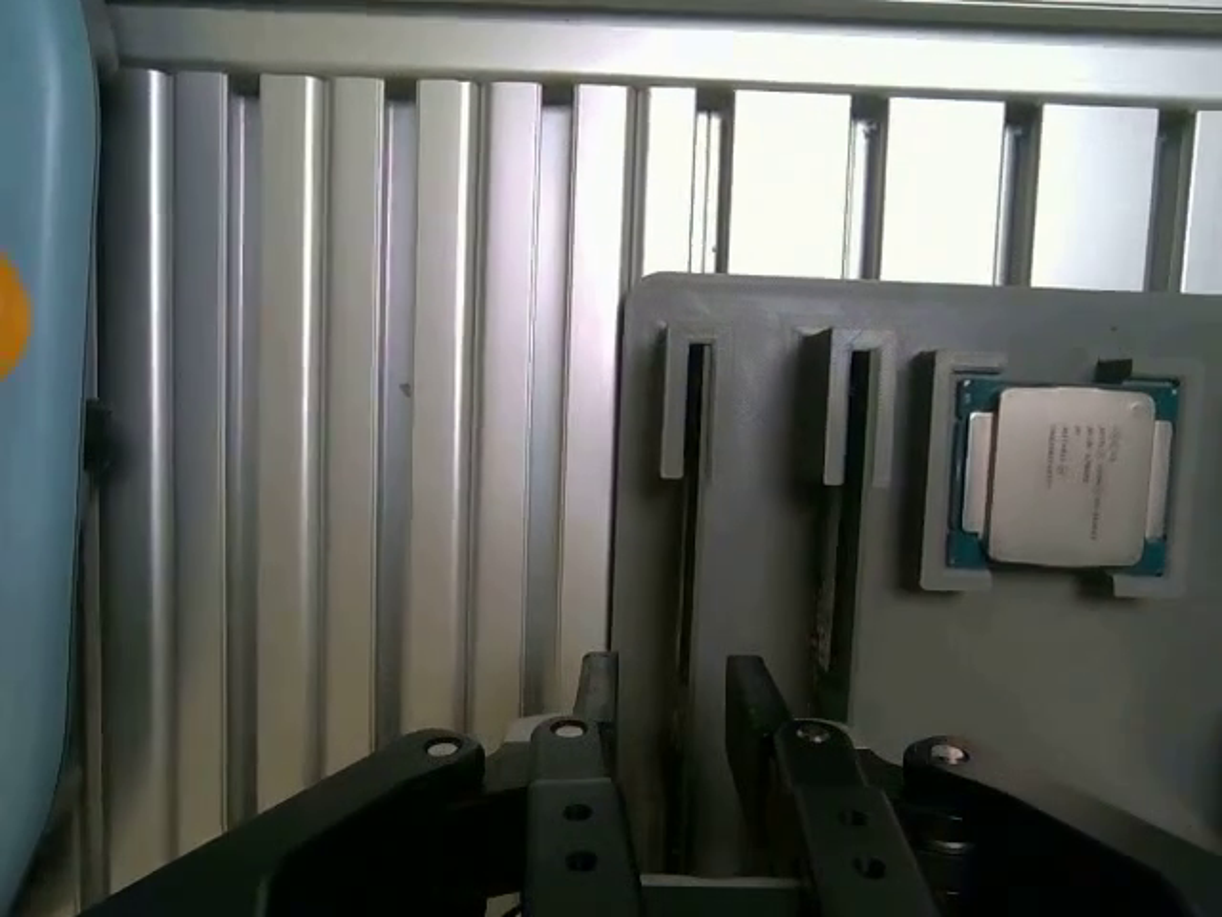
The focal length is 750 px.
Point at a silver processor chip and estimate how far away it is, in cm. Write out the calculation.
Pixel: (1072, 447)
Edges: (1064, 567), (1077, 388)
Span in pixels = √((1077 − 1064)² + (567 − 388)²) = 179 px
Actual span ≈ 4.3 cm
Depth = focal length × actual span ÷ span in pixels = 750 × 4.3 ÷ 179 = 18.0 cm
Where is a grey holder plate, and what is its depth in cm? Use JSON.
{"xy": [783, 501], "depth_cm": 19.2}
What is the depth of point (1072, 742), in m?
0.195
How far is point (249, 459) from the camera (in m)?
0.202
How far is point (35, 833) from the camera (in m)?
0.171
